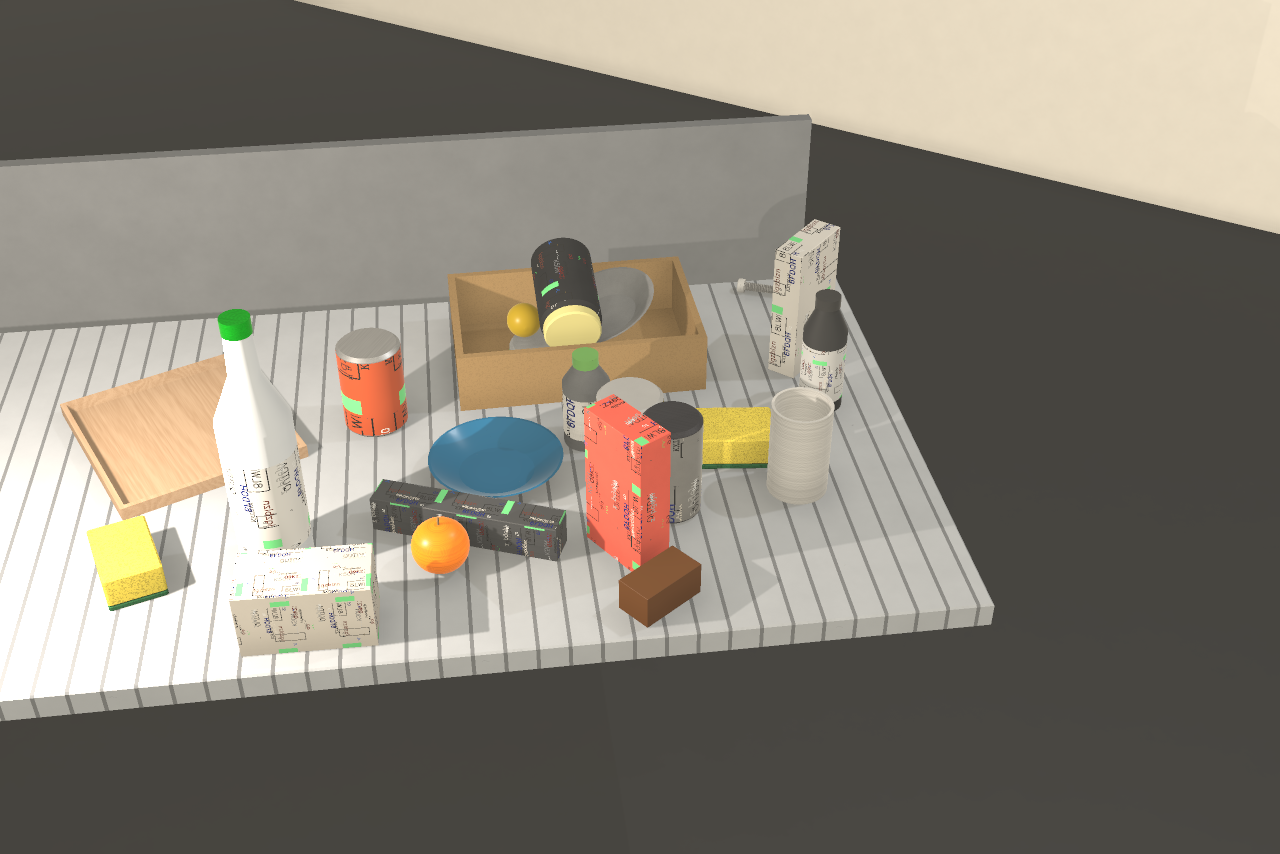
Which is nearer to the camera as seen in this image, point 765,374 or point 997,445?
point 765,374

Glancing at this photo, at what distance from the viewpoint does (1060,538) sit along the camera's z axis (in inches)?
107.17

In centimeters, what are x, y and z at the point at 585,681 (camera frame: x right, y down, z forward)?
(-8.9, 41.5, 242.9)

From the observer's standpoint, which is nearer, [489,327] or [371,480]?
[371,480]

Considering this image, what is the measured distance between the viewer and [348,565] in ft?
4.759

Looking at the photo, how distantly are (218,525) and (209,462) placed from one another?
0.375 ft

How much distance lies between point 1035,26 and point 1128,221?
53.8cm

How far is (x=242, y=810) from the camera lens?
2.214 m

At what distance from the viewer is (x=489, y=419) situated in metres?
1.736

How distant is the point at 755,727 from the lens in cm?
234.8

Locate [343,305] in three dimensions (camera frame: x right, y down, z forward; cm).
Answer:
(-44.4, -18.2, 223.0)

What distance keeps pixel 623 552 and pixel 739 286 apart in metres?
0.575

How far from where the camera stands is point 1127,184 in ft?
12.462

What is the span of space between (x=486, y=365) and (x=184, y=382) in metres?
0.388

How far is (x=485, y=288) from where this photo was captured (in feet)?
6.292

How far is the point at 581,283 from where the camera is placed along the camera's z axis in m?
1.787

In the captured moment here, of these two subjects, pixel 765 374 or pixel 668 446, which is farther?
pixel 765 374
